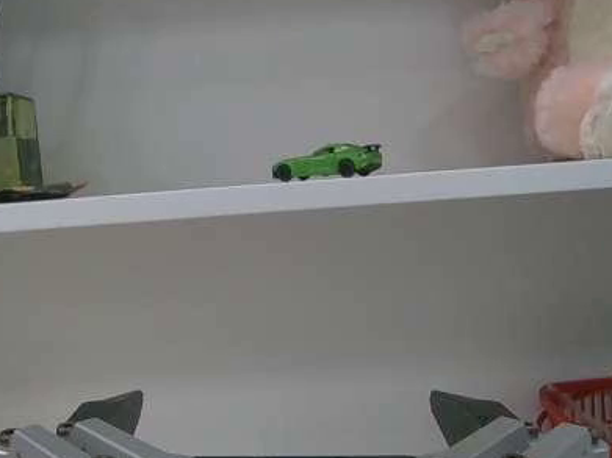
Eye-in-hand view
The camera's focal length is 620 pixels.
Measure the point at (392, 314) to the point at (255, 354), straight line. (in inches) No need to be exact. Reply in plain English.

6 inches

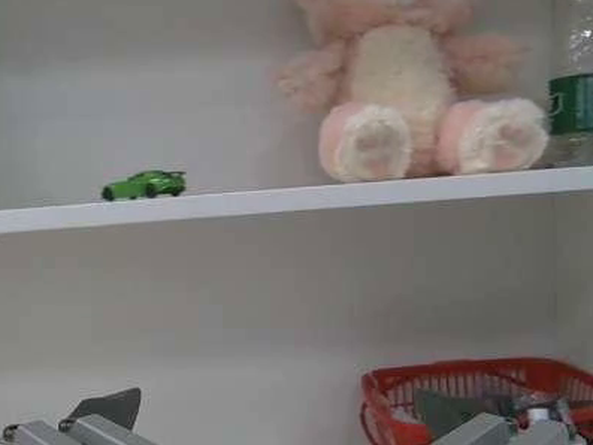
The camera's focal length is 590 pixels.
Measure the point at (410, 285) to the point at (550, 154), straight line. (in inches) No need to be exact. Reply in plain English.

9 inches

